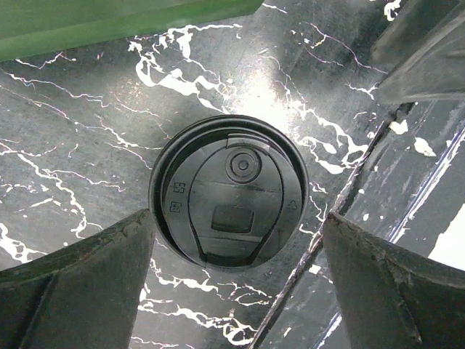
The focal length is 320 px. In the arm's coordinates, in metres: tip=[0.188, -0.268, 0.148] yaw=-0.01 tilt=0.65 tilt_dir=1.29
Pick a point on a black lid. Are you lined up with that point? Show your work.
Black lid: at (229, 178)
Where the gripper would land if lowered vertically: (233, 206)
Error right in the picture ≈ -0.002 m
Error up in the picture ≈ 0.015 m
Picture right, in the arm's axes = (cos(yaw), sin(yaw)) = (cos(-0.01), sin(-0.01)) = (1.000, -0.010)
Picture up, in the arm's axes = (-sin(yaw), cos(yaw)) = (0.010, 1.000)
Move = error right × picture right + error up × picture up = -0.002 × (1.000, -0.010) + 0.015 × (0.010, 1.000) = (-0.002, 0.015) m
New position = tip + move = (0.188, -0.268) + (-0.002, 0.015) = (0.186, -0.253) m
Distance to move = √((-0.002)² + 0.015²) = 0.015 m
Lined up (within 0.02 m)? 0.015 < 0.02, so yes
